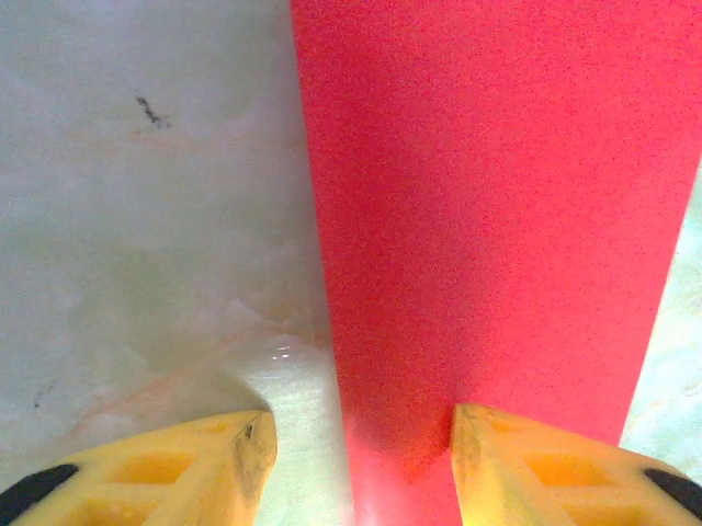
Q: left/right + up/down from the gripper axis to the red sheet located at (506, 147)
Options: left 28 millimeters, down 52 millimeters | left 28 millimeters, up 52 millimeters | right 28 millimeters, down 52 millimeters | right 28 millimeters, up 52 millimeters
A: right 28 millimeters, up 52 millimeters
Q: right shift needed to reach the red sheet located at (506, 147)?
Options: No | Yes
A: Yes
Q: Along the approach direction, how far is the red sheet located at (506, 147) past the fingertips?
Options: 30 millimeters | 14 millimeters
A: 14 millimeters
